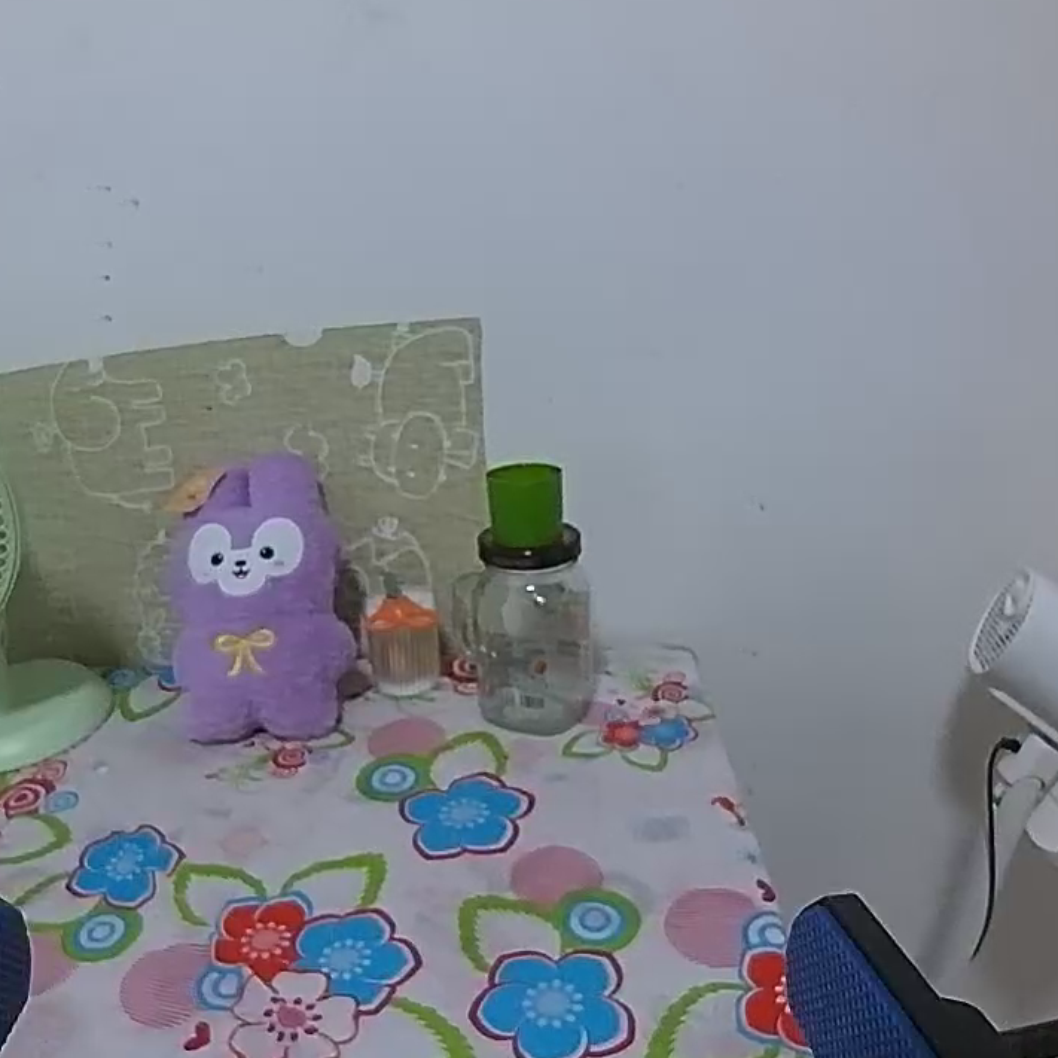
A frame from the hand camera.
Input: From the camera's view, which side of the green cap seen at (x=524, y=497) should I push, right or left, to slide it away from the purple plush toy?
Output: left
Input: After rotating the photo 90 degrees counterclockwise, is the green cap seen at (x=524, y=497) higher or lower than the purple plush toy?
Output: higher
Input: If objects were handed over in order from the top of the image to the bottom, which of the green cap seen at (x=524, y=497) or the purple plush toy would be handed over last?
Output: the purple plush toy
